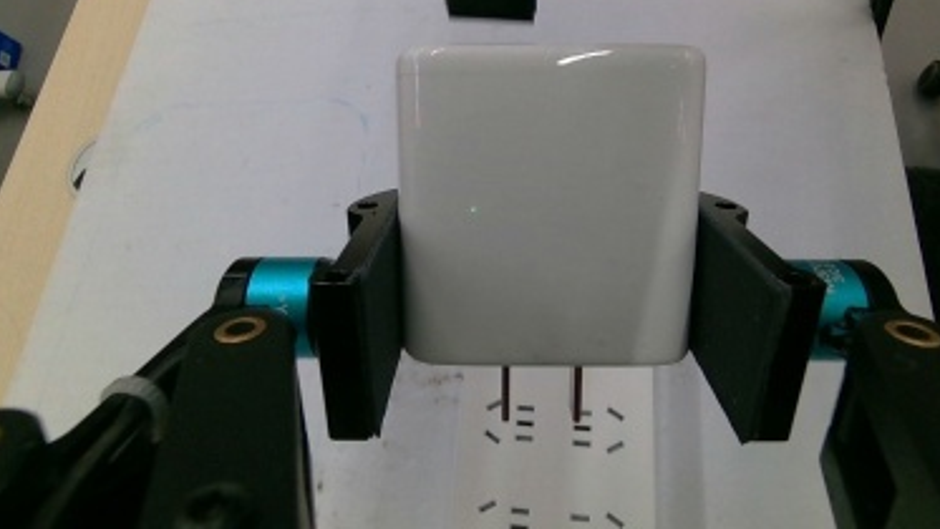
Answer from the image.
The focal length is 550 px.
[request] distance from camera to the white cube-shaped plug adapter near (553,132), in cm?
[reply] around 8.1 cm
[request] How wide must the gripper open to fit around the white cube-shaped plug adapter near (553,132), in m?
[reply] around 0.047 m
